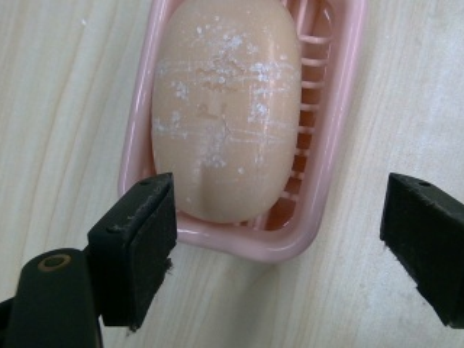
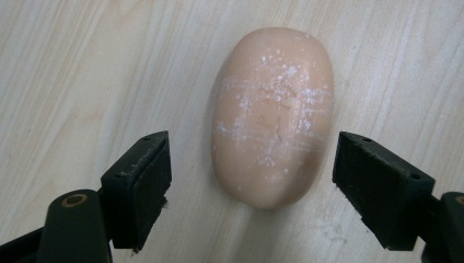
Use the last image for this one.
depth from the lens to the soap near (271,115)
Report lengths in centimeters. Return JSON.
{"value_cm": 11.0}
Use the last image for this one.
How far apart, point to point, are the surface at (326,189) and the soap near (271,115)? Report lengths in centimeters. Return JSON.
{"value_cm": 5.7}
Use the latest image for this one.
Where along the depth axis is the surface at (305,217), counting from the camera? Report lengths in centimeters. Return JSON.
{"value_cm": 13.2}
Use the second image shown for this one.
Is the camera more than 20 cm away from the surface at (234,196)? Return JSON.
{"value": false}
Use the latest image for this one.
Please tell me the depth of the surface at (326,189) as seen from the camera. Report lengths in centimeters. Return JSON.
{"value_cm": 13.1}
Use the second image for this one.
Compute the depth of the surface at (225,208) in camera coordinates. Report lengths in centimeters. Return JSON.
{"value_cm": 13.6}
